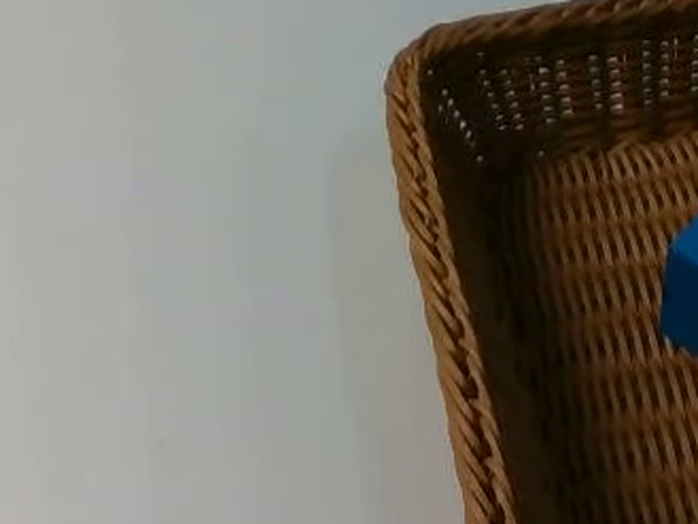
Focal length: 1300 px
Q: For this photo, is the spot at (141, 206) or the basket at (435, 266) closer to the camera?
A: the basket at (435, 266)
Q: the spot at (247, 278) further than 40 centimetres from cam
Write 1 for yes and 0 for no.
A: 1
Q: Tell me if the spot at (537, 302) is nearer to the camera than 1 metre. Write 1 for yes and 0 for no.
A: 1
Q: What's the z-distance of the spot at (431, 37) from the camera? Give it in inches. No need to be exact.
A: 21 inches
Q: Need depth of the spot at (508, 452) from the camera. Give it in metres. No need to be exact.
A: 0.41 metres
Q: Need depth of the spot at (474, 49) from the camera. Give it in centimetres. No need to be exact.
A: 53 centimetres
